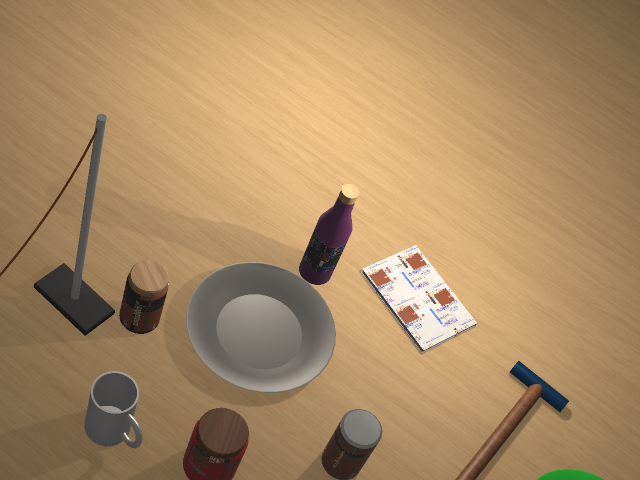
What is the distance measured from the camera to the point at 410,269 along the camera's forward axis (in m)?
2.05

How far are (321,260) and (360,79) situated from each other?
0.55 metres

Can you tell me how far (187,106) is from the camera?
215.8 centimetres

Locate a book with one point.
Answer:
(418, 298)

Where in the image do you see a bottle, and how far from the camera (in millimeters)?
(329, 238), 1880 millimeters

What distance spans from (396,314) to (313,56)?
0.64m

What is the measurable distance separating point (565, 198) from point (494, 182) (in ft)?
0.50

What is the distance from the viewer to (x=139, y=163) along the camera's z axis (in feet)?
6.71

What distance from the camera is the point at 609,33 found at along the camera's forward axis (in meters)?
2.63

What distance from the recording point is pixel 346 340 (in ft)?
6.34

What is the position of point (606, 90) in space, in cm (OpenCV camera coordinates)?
(63.7, -33.2, 250.4)

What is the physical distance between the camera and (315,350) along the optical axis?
1890 mm

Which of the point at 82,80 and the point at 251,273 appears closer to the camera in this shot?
the point at 251,273

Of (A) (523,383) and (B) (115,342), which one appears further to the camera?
(A) (523,383)

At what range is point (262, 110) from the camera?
86.69 inches

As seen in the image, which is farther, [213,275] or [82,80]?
[82,80]

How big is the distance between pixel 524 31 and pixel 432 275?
0.78 metres

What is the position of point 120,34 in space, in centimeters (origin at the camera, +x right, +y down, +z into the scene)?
(-39.4, -40.6, 222.6)

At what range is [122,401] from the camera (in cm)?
172.4
